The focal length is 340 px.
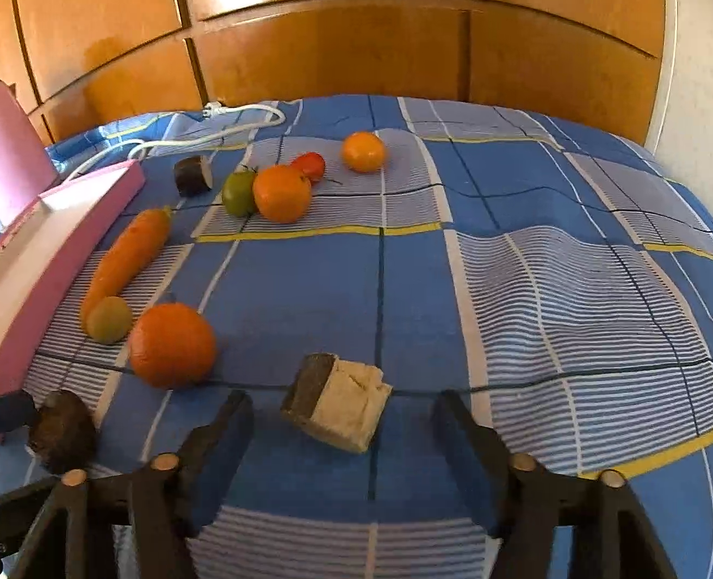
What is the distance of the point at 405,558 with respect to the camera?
80 mm

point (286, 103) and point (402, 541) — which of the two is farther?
point (286, 103)

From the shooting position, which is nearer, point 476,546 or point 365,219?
point 476,546

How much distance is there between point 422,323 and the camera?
0.149 meters

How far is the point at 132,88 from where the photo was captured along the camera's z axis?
386mm

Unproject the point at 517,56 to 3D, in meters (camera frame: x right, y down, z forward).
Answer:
(0.237, -0.341, 0.358)

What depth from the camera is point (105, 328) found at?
0.141 meters

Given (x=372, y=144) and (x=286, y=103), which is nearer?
(x=372, y=144)

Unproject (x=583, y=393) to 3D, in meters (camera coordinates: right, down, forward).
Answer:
(0.096, 0.042, 0.112)

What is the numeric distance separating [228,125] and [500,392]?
0.393 metres

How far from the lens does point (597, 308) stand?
5.81 inches

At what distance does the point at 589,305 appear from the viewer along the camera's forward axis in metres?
0.149

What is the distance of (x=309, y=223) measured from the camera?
215 millimetres

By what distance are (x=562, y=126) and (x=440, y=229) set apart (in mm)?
333

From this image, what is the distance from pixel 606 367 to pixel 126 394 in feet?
0.740

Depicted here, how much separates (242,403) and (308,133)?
295 mm

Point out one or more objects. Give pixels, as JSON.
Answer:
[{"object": "red tomato", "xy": [309, 165]}, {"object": "pink kettle", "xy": [2, 165]}]

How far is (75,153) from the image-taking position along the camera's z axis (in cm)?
42.5
